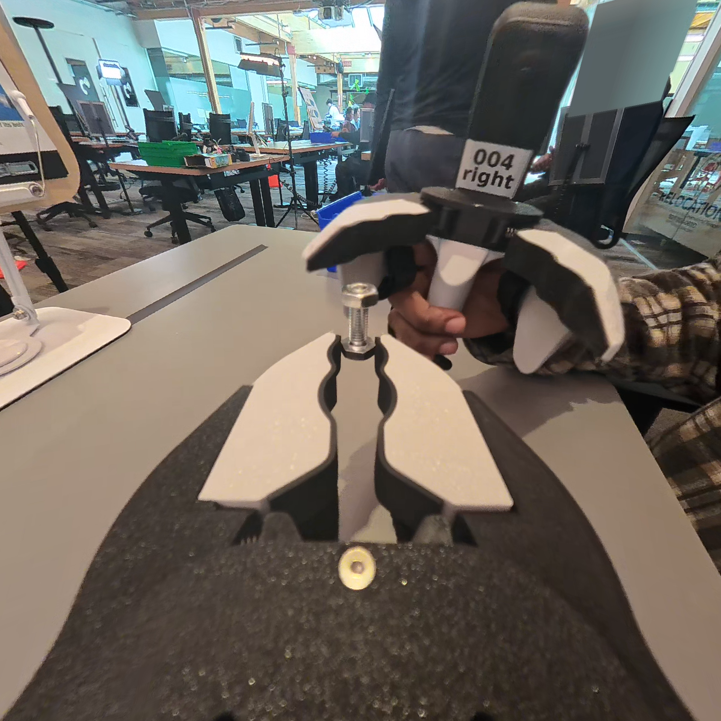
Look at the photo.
Input: Report the depth value at the spot at column 576, row 429.
Output: About 27.3 cm from the camera.
Input: Report the depth value at the spot at column 598, row 479.
Output: About 23.4 cm from the camera.
Input: Report the depth value at the spot at column 15, row 134.
Output: About 29.4 cm from the camera.
Input: Report the depth value at the spot at column 192, row 332.
Output: About 38.6 cm from the camera.
Input: Report the depth value at the spot at column 678, row 217.
Output: About 267.2 cm from the camera.
Input: Report the depth value at the spot at column 285, row 250.
Output: About 64.7 cm from the camera.
Input: the depth at the spot at column 448, row 297?
Output: Roughly 19.1 cm from the viewpoint.
